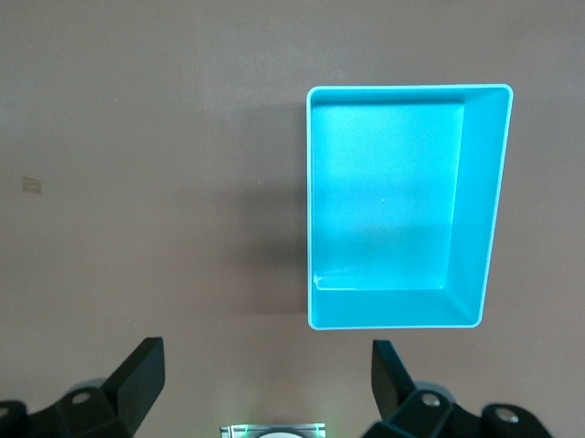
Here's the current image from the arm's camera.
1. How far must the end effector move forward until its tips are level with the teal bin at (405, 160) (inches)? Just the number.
14.9
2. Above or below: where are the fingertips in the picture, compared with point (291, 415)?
above
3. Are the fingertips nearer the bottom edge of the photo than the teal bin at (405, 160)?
yes
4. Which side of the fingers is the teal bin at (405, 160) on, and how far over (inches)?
right: 7.1
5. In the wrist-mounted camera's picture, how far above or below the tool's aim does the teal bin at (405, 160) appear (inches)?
up: 4.2
